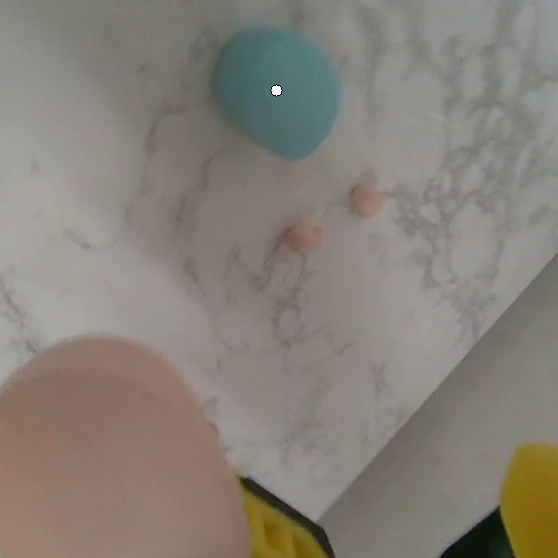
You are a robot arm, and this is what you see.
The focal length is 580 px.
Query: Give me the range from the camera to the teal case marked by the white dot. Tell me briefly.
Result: 21.7 centimeters from the camera.
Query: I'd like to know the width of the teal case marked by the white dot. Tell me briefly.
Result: 4.1 centimeters, roughly.
